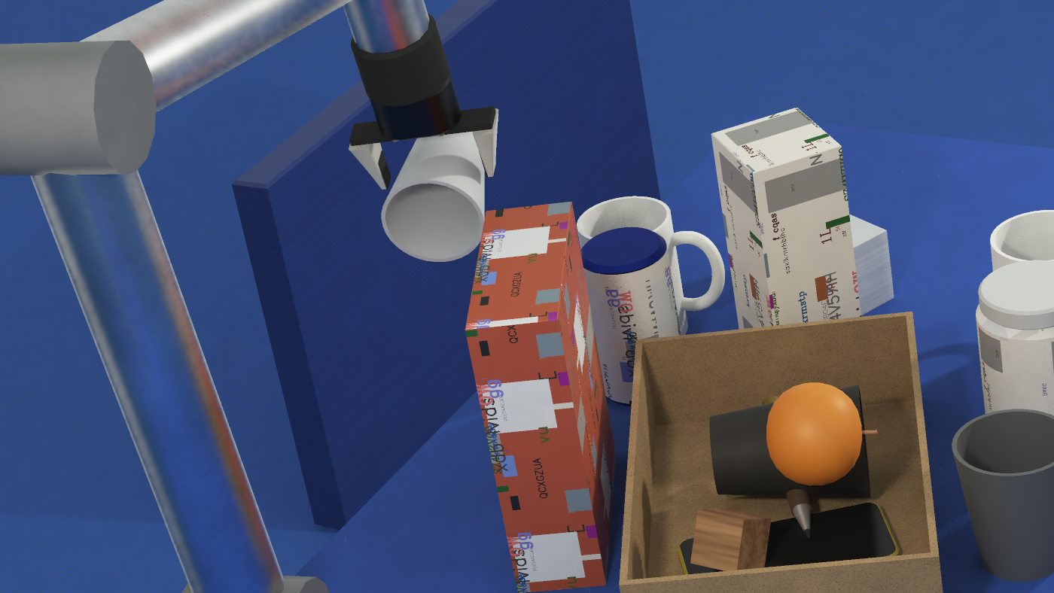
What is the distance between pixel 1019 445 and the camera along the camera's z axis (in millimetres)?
1746

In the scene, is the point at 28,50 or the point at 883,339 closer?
the point at 28,50

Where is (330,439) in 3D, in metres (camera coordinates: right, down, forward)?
(-0.243, 0.177, 3.285)

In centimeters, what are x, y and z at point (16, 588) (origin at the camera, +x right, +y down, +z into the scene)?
(-64.6, 36.9, 336.1)

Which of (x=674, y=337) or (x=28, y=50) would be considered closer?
(x=28, y=50)

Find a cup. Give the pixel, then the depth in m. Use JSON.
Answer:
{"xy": [436, 207], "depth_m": 1.977}

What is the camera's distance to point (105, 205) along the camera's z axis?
4.647 feet

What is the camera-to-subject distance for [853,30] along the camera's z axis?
4.403 m

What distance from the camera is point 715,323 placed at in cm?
207.9

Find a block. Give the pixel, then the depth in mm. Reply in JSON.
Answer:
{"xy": [730, 539], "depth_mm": 1738}

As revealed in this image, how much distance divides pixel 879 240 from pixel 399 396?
1.445 metres

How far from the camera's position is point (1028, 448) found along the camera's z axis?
1745 mm

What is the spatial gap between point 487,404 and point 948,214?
1.930ft

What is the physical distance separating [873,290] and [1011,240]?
0.146 metres

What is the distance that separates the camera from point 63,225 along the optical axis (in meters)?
1.425

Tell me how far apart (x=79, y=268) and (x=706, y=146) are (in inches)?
107.77

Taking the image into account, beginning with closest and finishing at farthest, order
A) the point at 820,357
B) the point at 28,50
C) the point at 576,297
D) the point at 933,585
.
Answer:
the point at 28,50 → the point at 933,585 → the point at 576,297 → the point at 820,357

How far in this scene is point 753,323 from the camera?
6.549ft

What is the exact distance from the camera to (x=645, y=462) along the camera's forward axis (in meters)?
1.857
